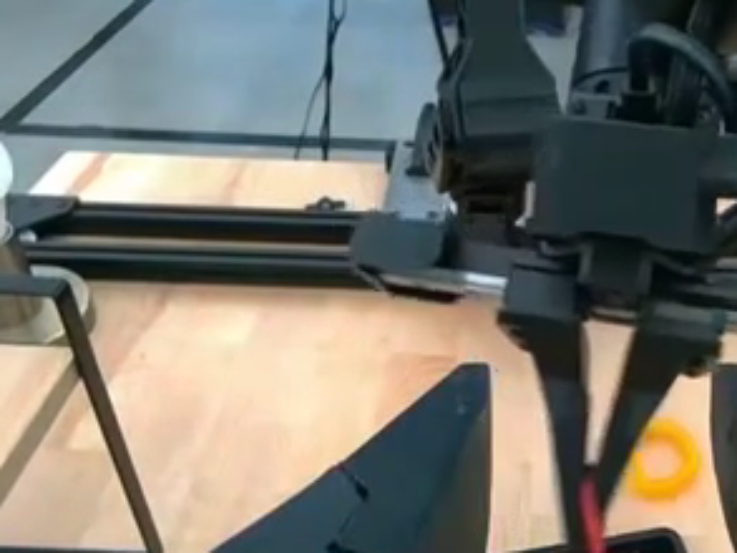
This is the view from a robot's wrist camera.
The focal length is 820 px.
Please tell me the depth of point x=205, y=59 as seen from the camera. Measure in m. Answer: 2.98 m
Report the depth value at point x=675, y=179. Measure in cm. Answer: 21 cm
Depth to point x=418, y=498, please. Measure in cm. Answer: 7 cm
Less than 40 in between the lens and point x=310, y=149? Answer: no
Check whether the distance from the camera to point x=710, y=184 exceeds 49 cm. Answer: no
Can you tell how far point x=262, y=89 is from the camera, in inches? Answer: 109 in
